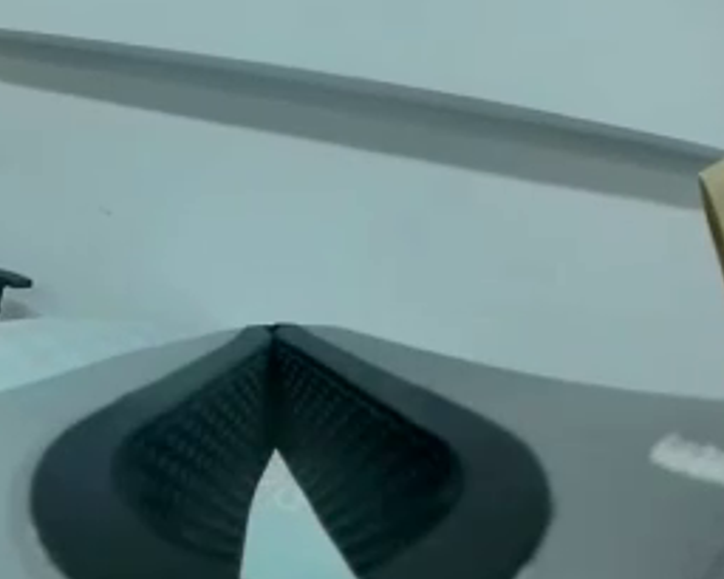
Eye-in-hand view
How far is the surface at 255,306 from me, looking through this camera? 1.2 m.
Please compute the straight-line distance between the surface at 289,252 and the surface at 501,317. 0.6 m.
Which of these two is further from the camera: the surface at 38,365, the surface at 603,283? The surface at 603,283.
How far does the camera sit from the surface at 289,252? 1.2 m.
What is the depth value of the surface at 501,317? 1.3 m.
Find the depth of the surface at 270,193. 1.2 m.
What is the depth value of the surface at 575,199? 1.2 m.
